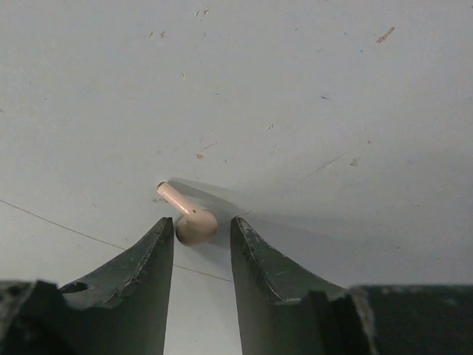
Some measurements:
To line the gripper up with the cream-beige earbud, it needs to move 0.1cm left.
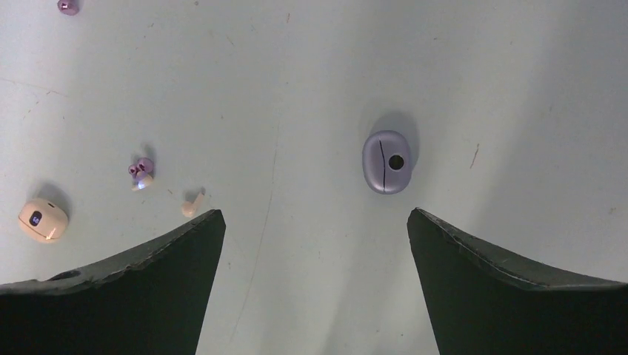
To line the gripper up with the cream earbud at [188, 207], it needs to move 14.5cm left.
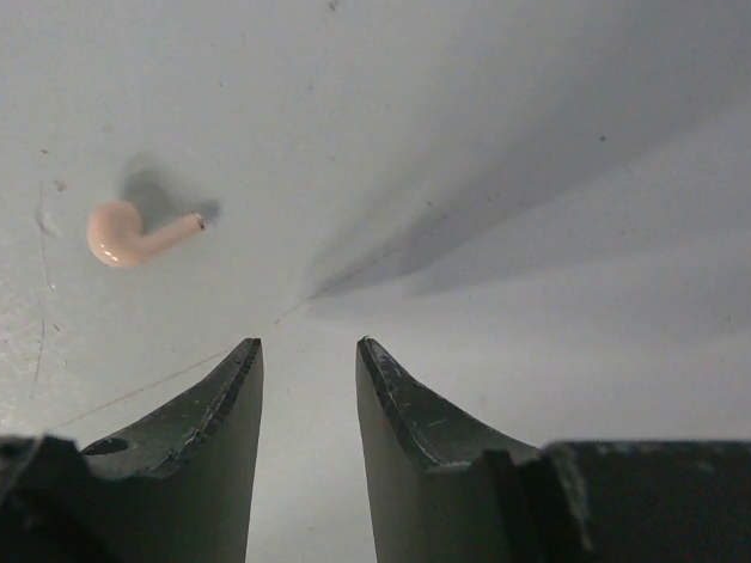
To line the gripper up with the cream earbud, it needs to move 5.5cm left.
